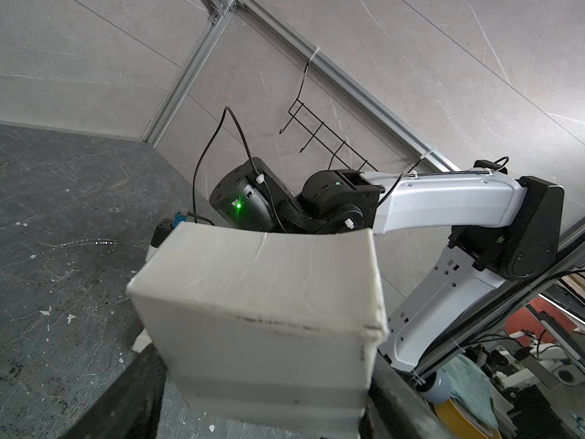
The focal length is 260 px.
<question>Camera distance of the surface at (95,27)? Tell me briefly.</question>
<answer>The range from the camera to the surface at (95,27) is 45.5 cm.</answer>
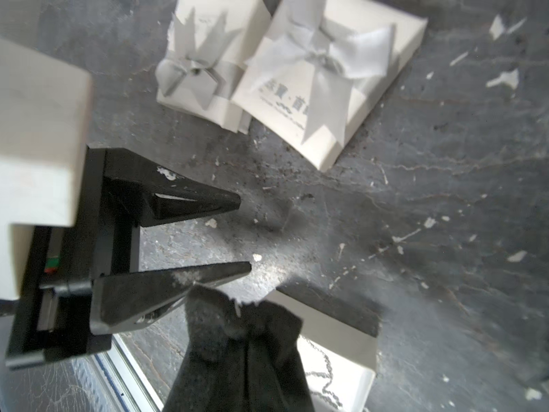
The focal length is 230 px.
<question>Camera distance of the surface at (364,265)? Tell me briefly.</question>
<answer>The range from the camera to the surface at (364,265) is 15.2 cm.</answer>
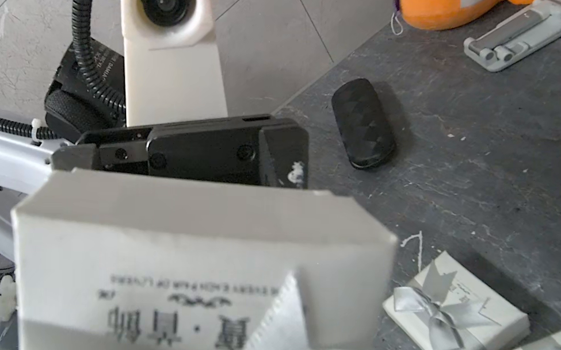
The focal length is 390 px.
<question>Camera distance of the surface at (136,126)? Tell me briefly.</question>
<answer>The range from the camera to the surface at (136,126) is 16.6 cm.</answer>
